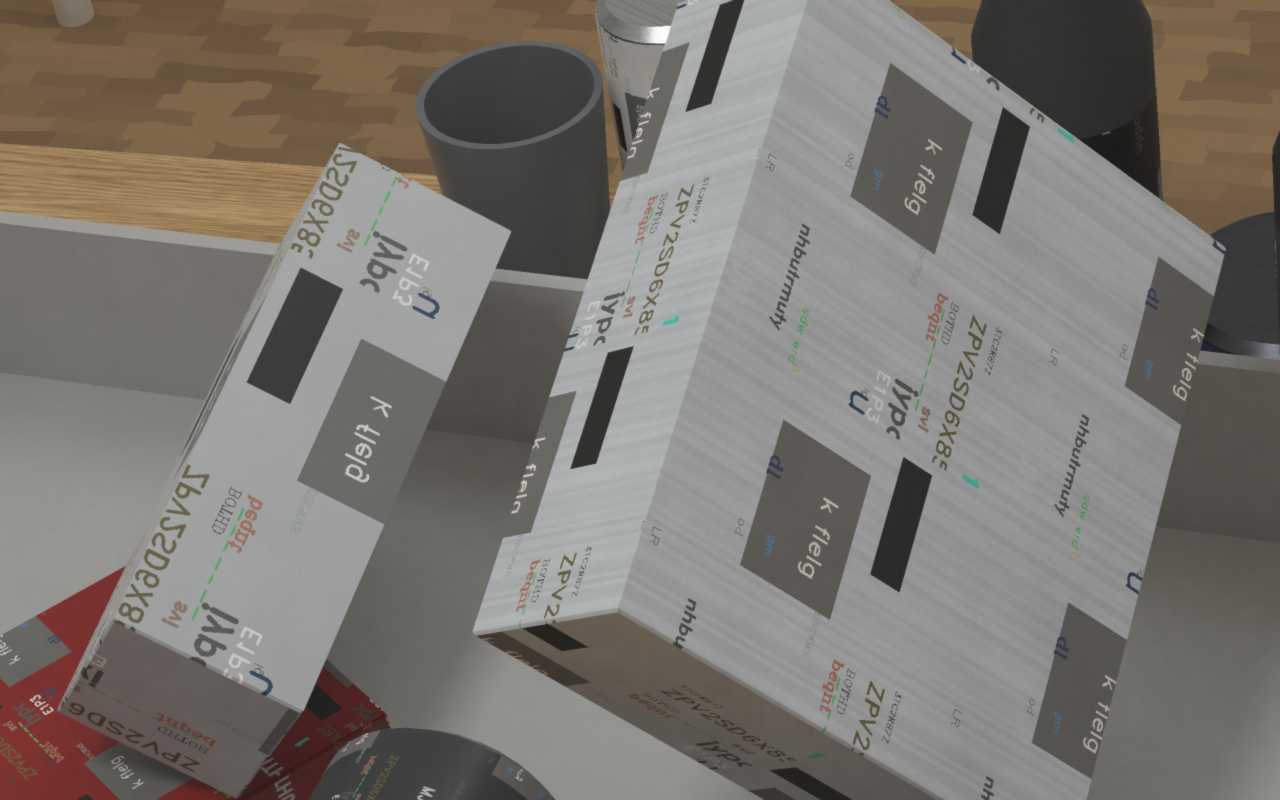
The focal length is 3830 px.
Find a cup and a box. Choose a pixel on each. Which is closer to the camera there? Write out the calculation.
Cup: at (528, 174), depth ≈ 132.5 cm
Box: at (287, 476), depth ≈ 117.5 cm
Compare the depths: 117.5 < 132.5
Closer to the camera: box
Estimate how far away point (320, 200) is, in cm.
122.6
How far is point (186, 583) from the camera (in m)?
1.146
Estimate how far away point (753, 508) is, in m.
1.006
